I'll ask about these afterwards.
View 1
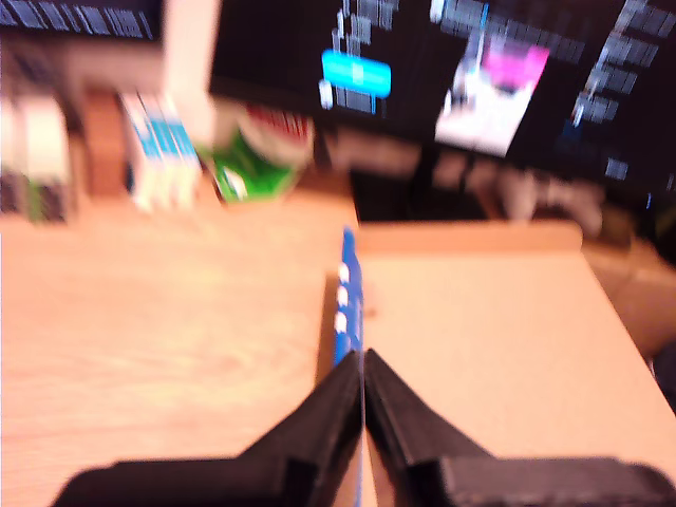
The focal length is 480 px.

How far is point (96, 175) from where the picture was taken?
17.1 in
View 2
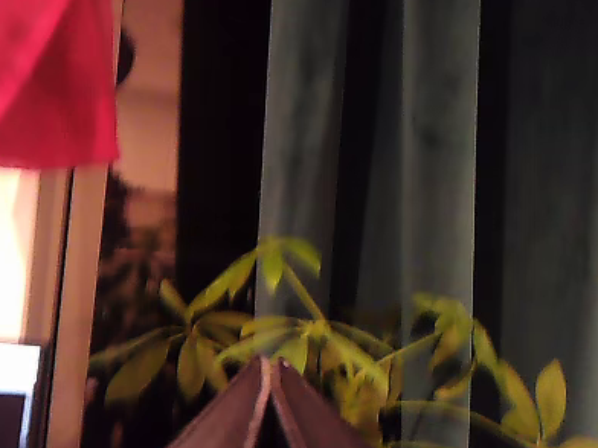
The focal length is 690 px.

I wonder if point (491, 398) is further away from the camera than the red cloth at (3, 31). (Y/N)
Y
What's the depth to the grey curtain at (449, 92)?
20.3 in
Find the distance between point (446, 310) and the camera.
20.6 in
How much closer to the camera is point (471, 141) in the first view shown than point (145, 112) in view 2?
4.6 in
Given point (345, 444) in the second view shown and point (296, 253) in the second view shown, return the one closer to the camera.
point (345, 444) in the second view shown
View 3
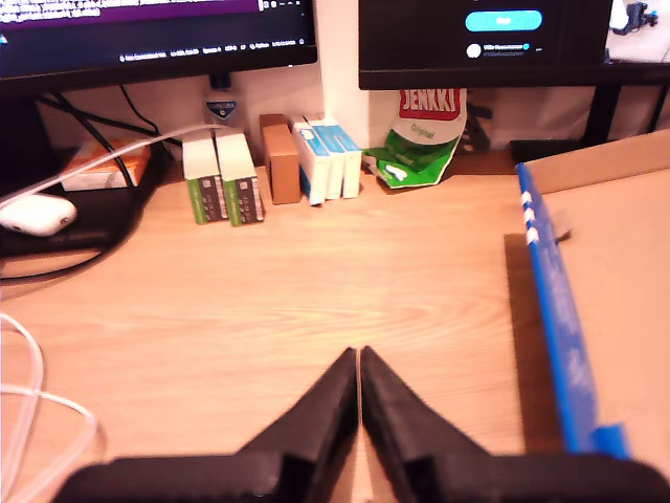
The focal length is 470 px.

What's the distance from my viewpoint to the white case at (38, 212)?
16.5 in
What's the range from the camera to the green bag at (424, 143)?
22.1 in
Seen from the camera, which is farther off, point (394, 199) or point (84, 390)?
point (394, 199)
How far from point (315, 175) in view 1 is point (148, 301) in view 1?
11.7 in
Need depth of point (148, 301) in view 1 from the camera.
14.8 in
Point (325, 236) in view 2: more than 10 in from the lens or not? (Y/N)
Y
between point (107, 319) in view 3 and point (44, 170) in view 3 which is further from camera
point (44, 170) in view 3
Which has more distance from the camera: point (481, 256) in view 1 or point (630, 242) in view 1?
point (630, 242) in view 1
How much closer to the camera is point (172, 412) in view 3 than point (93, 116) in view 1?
7.2 in
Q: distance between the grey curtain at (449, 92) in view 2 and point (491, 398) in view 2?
9.4 in
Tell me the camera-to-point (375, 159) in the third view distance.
22.2 in
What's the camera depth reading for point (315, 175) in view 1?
24.0 in
